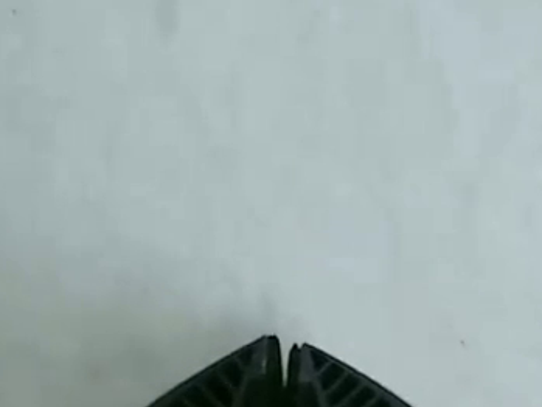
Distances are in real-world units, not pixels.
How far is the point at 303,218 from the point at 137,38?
0.047 metres

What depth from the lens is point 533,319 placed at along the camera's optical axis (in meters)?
0.142

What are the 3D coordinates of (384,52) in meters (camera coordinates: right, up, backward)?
(0.023, 0.031, -0.145)

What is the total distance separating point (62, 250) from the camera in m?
0.135

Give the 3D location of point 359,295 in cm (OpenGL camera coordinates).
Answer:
(1.8, -1.9, -13.9)

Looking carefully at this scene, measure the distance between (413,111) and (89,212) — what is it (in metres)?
0.068

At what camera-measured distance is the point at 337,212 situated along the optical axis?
5.53 inches

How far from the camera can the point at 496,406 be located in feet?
0.457

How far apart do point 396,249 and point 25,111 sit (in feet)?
0.250

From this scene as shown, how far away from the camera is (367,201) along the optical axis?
0.141m

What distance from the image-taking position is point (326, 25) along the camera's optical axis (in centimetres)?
14.4

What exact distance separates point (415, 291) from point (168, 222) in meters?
0.051

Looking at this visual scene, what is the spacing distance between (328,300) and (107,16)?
7.0cm

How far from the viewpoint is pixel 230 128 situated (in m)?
0.140

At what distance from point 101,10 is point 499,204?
8.8 cm

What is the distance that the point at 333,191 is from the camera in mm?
141

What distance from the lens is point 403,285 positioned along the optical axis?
0.140 m

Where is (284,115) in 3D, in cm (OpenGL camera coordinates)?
(0.3, 1.7, -14.2)
